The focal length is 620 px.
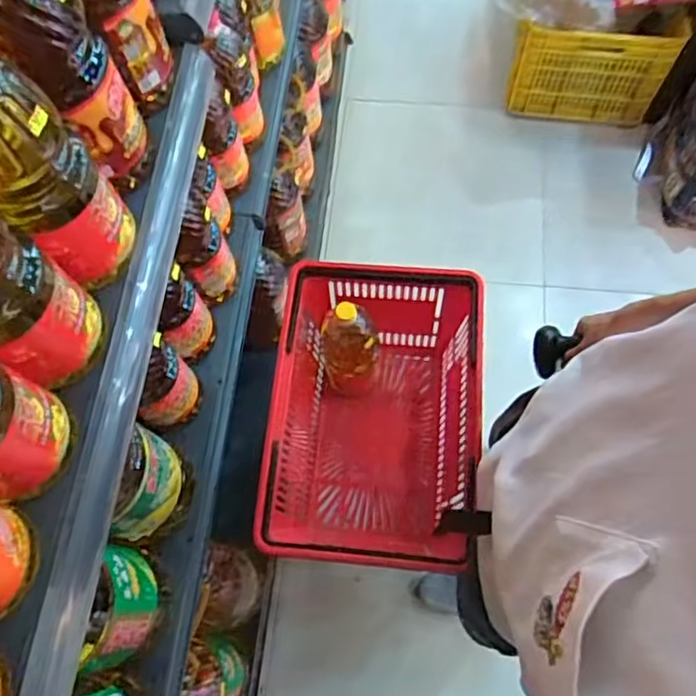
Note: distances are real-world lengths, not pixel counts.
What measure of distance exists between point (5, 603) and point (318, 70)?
4.234ft

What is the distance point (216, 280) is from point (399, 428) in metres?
0.44

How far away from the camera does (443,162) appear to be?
5.329 feet

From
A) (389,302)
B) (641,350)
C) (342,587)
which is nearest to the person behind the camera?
(641,350)

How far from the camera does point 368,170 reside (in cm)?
159.3

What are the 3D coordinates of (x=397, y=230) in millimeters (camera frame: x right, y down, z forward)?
(127, -303, 1588)

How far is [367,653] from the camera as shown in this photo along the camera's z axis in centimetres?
126.7

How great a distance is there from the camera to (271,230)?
1.30 metres

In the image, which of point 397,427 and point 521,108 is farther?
point 521,108

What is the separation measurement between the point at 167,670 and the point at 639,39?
5.199 feet

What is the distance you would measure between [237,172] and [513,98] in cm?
95.6

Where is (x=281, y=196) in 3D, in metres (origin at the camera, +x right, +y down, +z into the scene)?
(-0.135, -0.308, 1.249)

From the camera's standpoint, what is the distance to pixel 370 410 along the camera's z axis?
1156 millimetres

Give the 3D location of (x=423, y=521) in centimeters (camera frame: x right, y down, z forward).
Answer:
(13.5, 30.9, 110.0)

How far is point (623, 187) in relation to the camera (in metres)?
1.60

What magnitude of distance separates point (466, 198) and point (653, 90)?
523 millimetres

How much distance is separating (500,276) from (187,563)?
1033 mm

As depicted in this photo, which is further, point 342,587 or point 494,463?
point 342,587

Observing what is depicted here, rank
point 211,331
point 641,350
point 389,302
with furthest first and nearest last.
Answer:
point 389,302, point 211,331, point 641,350

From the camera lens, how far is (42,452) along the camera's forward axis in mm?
527

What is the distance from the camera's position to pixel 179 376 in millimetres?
888

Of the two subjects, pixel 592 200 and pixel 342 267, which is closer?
pixel 342 267

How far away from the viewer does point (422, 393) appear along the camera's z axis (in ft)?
3.81
